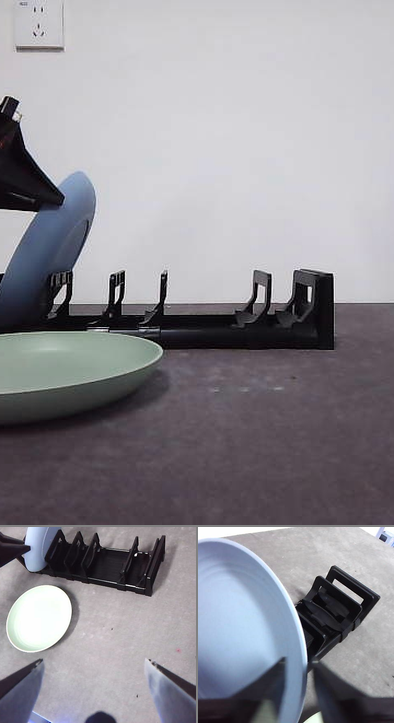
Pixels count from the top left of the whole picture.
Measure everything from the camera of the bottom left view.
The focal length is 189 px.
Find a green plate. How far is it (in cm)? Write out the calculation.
Position in the image: (39, 618)
Edge pixels: (12, 645), (65, 592)
Size in the image = √((65 − 12)² + (645 − 592)²) = 75 px
True size ≈ 20.3 cm
Distance from the camera = focal length × true size / size in the image = 189 × 20.3 / 75 = 51.2 cm
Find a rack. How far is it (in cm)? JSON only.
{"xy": [107, 562], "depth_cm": 54.1}
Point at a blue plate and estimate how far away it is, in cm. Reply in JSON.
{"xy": [40, 546], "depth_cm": 47.2}
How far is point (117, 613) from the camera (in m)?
0.488
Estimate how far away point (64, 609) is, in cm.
53.4
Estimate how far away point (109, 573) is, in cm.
52.7
